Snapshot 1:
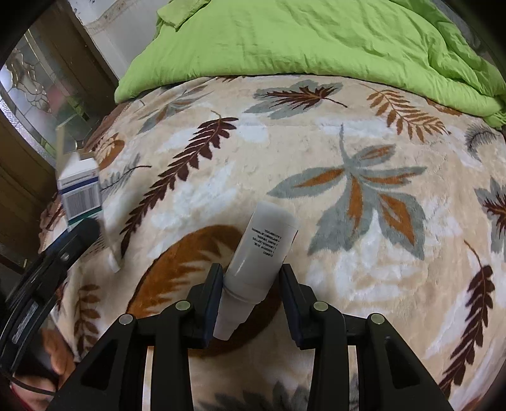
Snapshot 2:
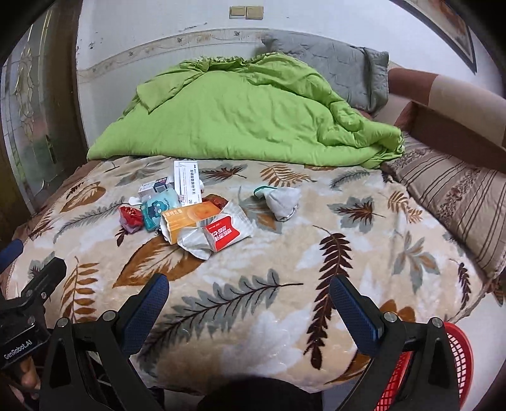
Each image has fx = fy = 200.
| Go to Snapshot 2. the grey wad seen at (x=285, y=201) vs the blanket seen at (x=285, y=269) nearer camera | the blanket |
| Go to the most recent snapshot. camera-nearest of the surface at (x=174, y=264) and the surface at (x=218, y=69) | the surface at (x=174, y=264) |
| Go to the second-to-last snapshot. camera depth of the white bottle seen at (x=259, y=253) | 0.106 m |
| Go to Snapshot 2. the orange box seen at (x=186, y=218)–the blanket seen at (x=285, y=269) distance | 0.170 m |
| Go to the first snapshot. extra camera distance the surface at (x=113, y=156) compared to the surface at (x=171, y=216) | 0.114 m |
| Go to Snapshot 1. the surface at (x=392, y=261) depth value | 0.120 m |
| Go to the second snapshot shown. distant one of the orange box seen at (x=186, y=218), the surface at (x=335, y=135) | the surface at (x=335, y=135) |
